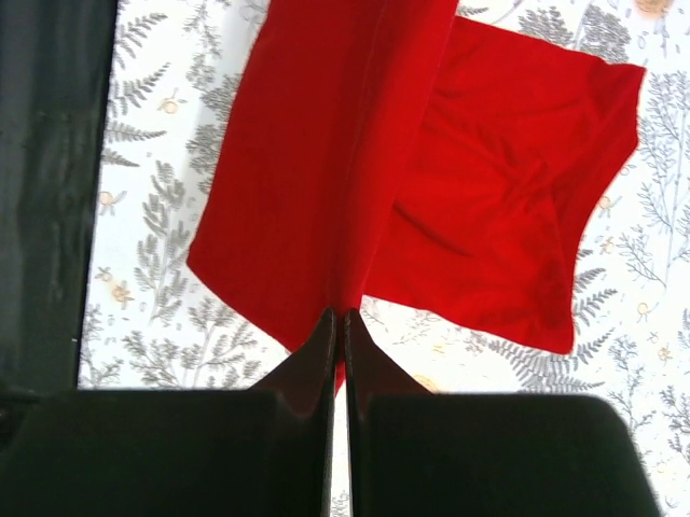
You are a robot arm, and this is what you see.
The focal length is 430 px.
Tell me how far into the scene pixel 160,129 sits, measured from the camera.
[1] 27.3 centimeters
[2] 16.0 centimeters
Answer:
[1] 27.3 centimeters
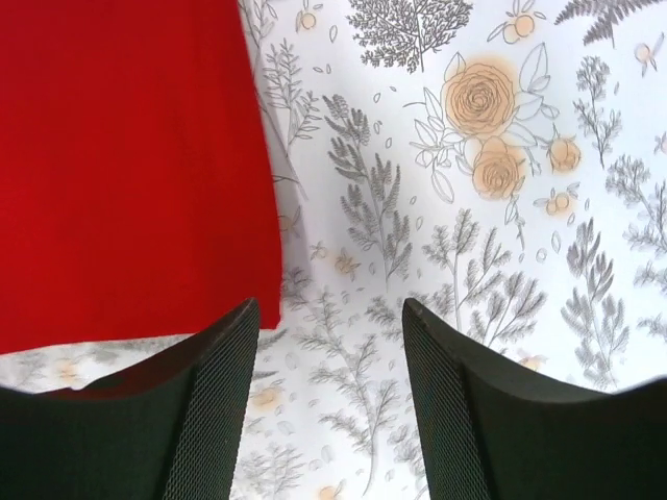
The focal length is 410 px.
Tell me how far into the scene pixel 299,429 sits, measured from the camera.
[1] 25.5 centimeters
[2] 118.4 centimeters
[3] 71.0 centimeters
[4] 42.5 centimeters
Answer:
[1] 25.5 centimeters
